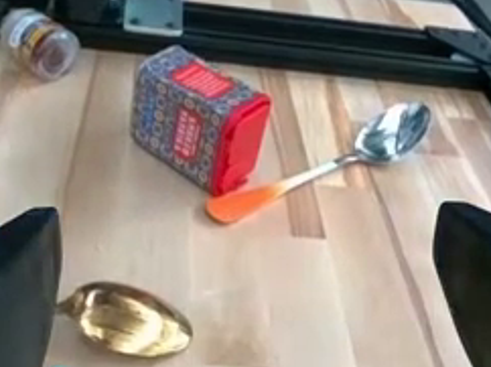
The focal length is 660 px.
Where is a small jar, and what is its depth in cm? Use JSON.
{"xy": [39, 43], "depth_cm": 50.2}
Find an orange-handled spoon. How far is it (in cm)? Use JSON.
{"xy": [392, 134], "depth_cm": 48.4}
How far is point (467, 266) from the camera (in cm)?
9.7
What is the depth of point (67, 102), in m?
0.501
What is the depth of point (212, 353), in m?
0.341
